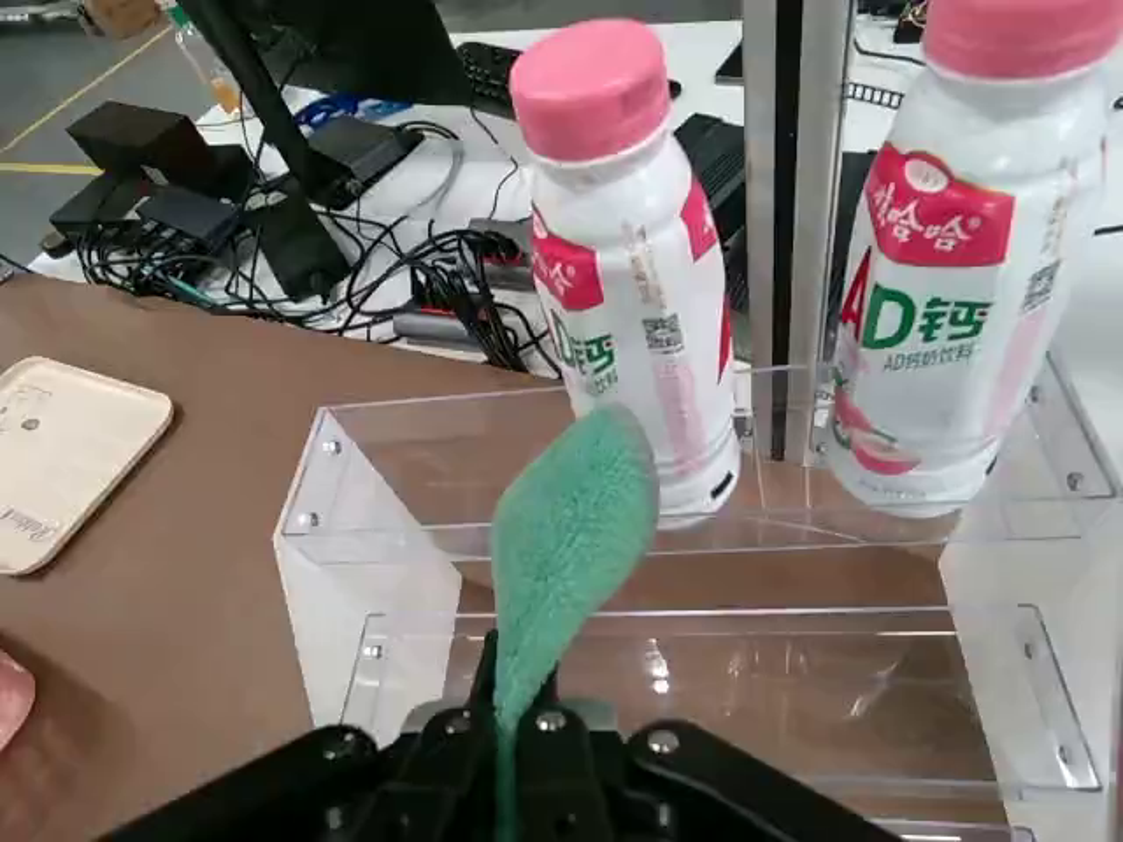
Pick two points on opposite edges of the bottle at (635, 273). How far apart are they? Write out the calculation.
True size ≈ 5.7 cm
Edges: (541, 300), (720, 249)
Size in pixels = √((720 - 541)² + (300 - 249)²) = 186 px
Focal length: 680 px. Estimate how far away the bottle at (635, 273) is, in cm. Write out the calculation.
Distance = focal length × true size / size in pixels = 680 × 5.7 / 186 = 20.8 cm
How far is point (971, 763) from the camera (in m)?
0.38
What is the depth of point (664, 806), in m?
0.10
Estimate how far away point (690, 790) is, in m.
0.09
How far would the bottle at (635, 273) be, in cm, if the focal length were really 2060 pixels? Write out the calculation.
Distance = focal length × true size / size in pixels = 2060 × 5.7 / 186 = 63.1 cm
